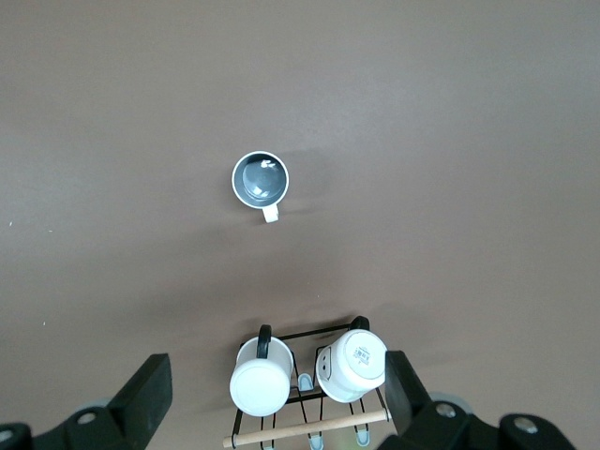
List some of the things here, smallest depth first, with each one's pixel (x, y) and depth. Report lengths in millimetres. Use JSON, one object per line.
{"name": "white mug", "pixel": [353, 366], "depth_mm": 501}
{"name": "white mug", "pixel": [260, 381], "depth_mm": 504}
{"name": "white mug", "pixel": [260, 180], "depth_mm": 616}

